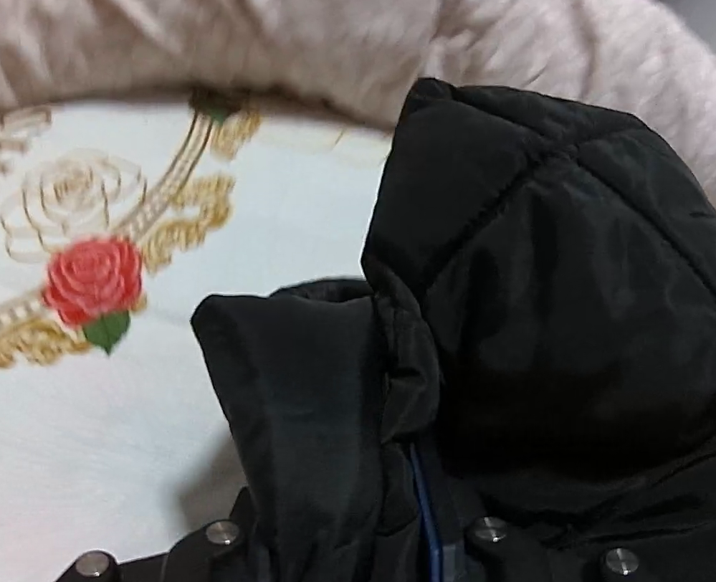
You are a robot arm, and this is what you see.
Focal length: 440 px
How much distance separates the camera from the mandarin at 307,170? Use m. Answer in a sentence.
This image doesn't seem to have a mandarin in it.
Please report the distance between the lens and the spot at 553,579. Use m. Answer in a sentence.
Its depth is about 0.064 m.
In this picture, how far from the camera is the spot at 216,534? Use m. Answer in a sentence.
It's roughly 0.072 m from the lens.
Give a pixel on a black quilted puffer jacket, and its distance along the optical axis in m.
575,306, 0.097 m
